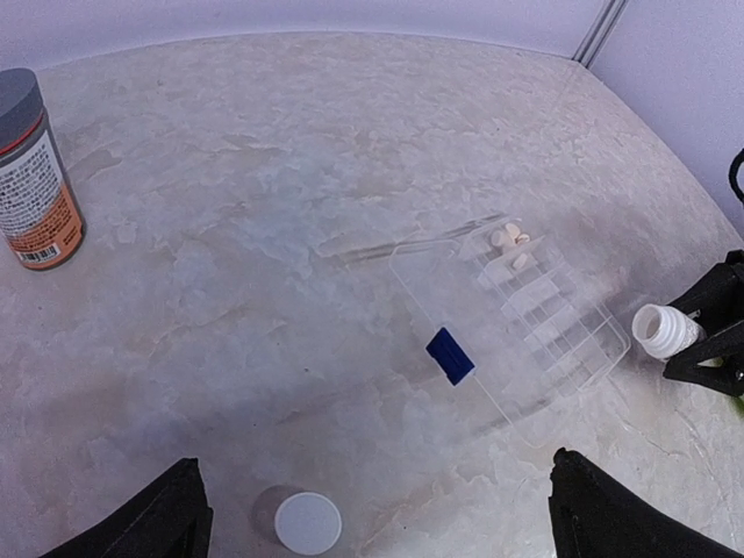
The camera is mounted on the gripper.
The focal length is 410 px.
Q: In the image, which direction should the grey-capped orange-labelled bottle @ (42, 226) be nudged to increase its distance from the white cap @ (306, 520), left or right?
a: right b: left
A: b
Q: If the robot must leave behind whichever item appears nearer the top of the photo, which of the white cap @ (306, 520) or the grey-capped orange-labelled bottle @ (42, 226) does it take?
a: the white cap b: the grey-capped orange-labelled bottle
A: a
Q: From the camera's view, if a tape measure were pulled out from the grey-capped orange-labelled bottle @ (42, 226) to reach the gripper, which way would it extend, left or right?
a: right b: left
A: a
